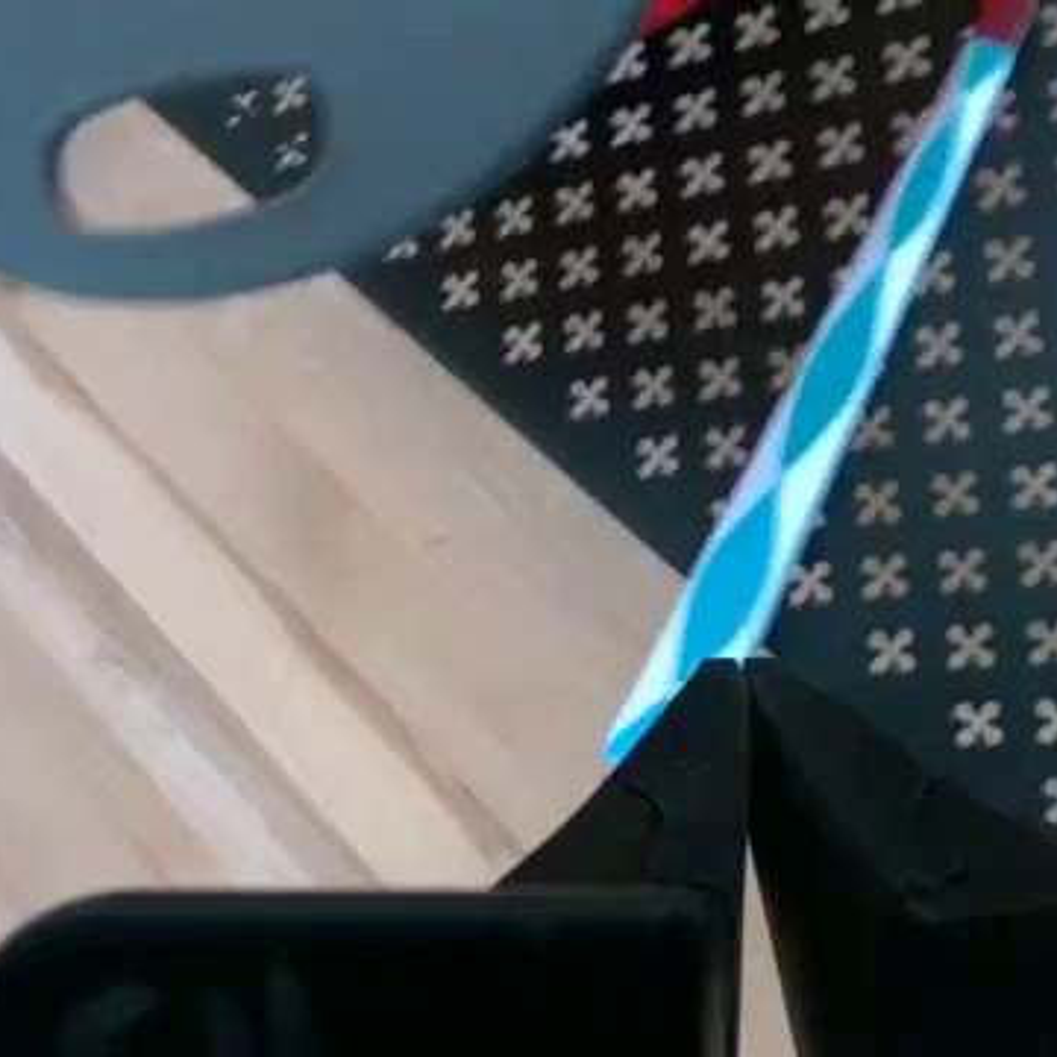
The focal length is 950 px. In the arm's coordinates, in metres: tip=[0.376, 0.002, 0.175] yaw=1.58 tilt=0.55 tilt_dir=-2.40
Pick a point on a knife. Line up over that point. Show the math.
Knife: at (832, 397)
Going straight down, the gripper lands at: (812, 662)
Offset right in the image ≈ 0.004 m
Offset up in the image ≈ 0.041 m
Image right, in the arm's axes = (cos(yaw), sin(yaw)) = (cos(1.58), sin(1.58)) = (-0.009, 1.000)
Image up, in the arm's axes = (-sin(yaw), cos(yaw)) = (-1.000, -0.009)
Move = offset right × image right + offset up × image up = 0.004 × (-0.009, 1.000) + 0.041 × (-1.000, -0.009) = (-0.041, 0.004) m
Goal = tip + move = (0.376, 0.002) + (-0.041, 0.004) = (0.335, 0.006) m
Distance to move = √((-0.041)² + 0.004²) = 0.041 m
Lined up already (within 0.02 m)? 0.041 ≥ 0.02, so no
